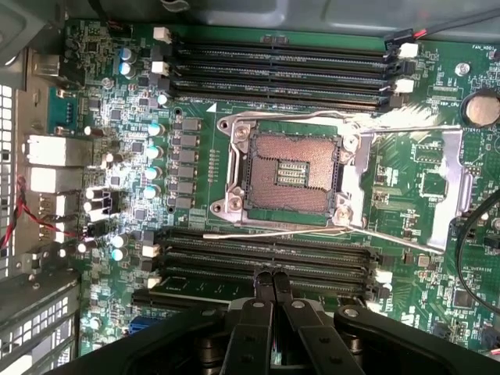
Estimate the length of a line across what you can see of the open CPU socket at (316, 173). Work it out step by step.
Actual size ≈ 13.1 cm
Edge pixels: (228, 163), (470, 192)
Apparent size = √((470 − 228)² + (192 − 163)²) = 244 px
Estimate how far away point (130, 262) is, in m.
0.215
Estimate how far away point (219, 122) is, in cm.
20.1
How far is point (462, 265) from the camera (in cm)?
19.8
